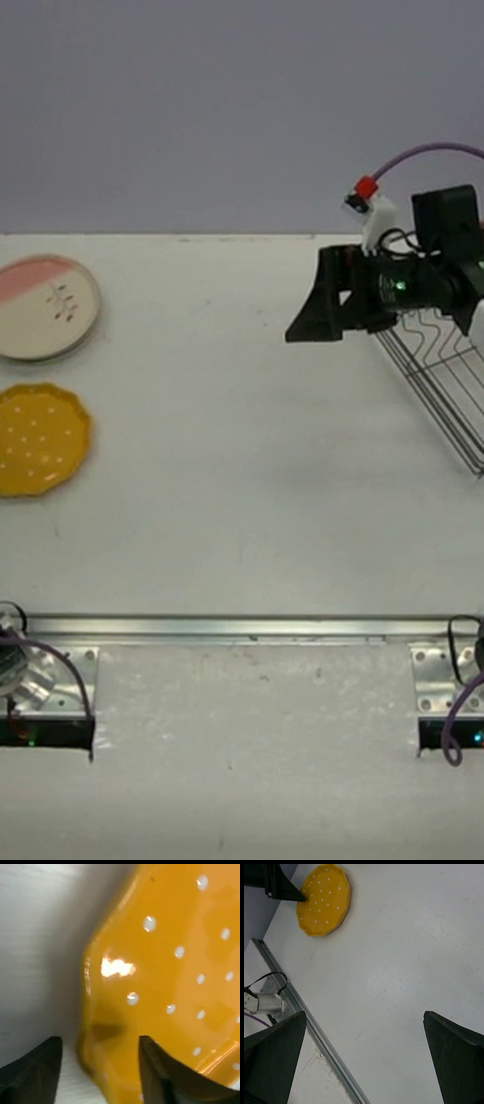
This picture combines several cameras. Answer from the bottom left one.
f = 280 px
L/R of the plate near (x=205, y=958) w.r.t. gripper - right
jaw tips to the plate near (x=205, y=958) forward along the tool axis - 5 centimeters
